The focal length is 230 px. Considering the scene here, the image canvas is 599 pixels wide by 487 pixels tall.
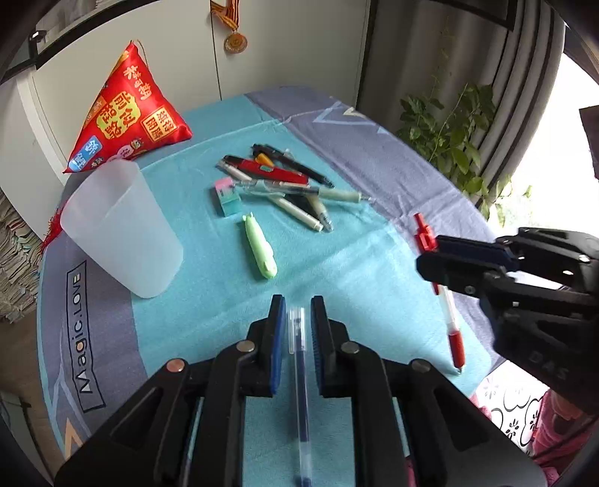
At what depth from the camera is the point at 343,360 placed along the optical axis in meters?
0.072

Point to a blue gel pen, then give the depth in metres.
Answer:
[299, 378], 0.129 metres

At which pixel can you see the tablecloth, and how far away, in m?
[210, 284], 0.174 m

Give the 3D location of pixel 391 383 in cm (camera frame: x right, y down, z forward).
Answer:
(3.0, 4.6, 6.2)

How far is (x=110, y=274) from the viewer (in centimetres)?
12.2

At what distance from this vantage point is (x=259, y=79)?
1.826ft

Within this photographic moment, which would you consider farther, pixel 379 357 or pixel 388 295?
pixel 388 295

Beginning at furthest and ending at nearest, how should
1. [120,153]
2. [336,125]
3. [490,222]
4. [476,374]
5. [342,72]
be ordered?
[342,72]
[490,222]
[336,125]
[120,153]
[476,374]

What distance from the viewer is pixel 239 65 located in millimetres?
488

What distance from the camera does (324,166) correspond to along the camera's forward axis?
26.3 cm

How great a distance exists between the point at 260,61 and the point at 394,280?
0.680m

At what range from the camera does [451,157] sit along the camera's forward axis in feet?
1.700

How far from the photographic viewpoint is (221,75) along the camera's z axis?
487 mm

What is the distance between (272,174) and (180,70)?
0.511m

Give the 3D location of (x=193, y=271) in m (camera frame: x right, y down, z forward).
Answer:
(-0.091, 0.023, 0.180)

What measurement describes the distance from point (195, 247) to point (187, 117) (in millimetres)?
311

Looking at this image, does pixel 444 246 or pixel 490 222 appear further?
pixel 490 222

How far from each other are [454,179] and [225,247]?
677 millimetres

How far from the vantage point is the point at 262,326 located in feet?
0.308

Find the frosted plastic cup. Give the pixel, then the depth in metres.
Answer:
(119, 232), 0.107 metres
